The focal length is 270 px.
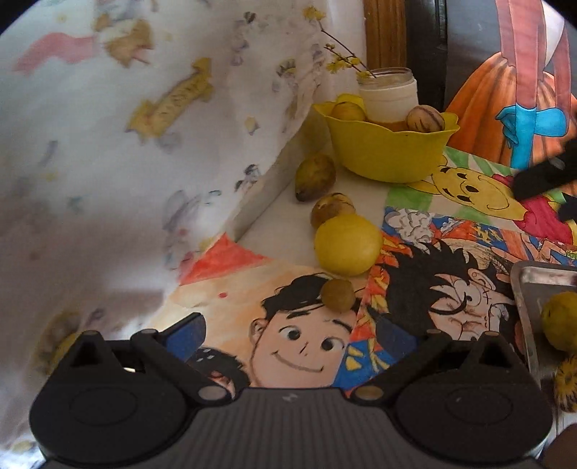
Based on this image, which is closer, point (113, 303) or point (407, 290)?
point (113, 303)

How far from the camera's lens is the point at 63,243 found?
0.084 meters

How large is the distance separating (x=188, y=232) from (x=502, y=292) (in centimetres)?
29.5

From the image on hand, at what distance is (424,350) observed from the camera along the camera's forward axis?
7.7 centimetres

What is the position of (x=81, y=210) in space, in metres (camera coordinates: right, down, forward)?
(-0.092, -0.017, 0.090)

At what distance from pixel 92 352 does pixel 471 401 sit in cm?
11.8

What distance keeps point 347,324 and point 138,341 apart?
16.5 cm

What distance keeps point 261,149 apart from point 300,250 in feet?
0.362

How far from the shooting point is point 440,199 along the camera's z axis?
1.083 ft

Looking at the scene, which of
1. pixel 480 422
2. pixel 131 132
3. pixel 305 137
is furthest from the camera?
pixel 305 137

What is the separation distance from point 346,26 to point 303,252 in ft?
1.442

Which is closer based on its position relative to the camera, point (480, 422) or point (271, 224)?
point (480, 422)

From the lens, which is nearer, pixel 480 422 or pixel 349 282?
pixel 480 422

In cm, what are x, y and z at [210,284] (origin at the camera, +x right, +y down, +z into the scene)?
(-7.6, 3.3, 24.4)

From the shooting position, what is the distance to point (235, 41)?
0.181 m

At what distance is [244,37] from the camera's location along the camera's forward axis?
0.618 feet

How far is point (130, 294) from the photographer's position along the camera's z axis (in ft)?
0.431

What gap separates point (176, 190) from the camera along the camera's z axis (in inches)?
5.72

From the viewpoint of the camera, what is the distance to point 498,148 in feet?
1.791

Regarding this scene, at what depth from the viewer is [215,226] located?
21.9cm

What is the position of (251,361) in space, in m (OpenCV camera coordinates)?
(-0.030, 0.085, 0.191)

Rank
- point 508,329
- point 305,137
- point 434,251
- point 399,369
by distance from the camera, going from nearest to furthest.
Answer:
point 399,369 < point 508,329 < point 434,251 < point 305,137

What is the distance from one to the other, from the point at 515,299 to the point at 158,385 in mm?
288
